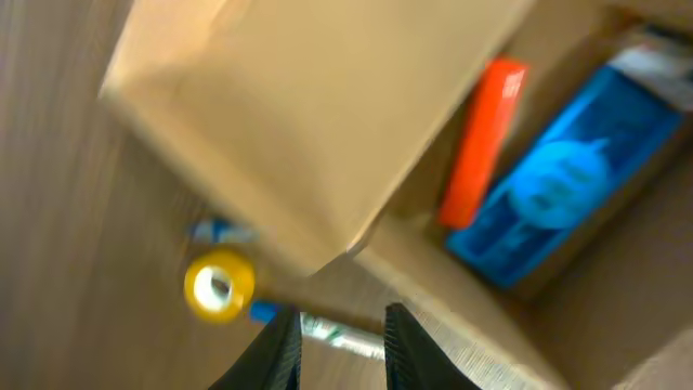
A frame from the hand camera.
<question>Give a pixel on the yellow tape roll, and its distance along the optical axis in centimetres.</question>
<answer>(219, 284), 29.0 cm</answer>
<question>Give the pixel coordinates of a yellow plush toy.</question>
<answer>I can't see the yellow plush toy here.</answer>
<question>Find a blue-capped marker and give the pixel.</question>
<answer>(344, 336)</answer>
